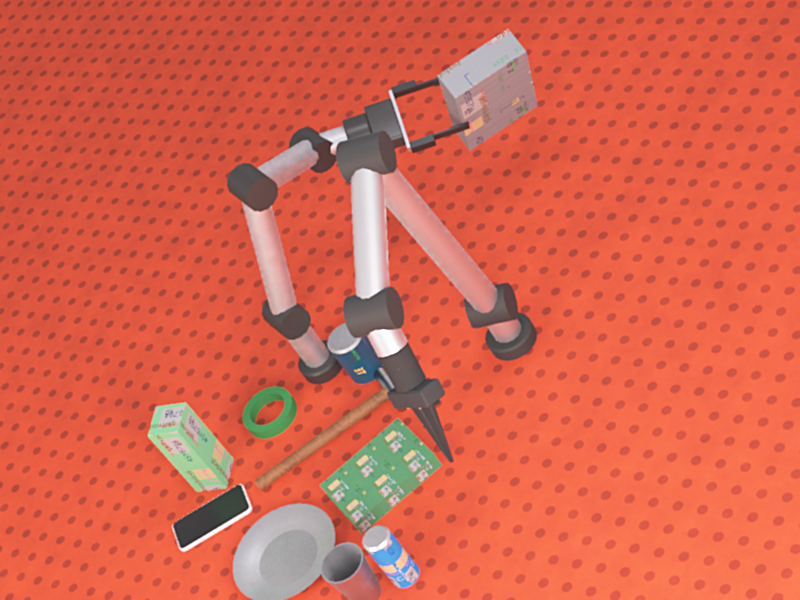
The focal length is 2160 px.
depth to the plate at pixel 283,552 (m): 4.01
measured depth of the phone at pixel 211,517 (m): 4.14
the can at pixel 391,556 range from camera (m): 3.77
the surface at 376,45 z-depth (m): 4.84
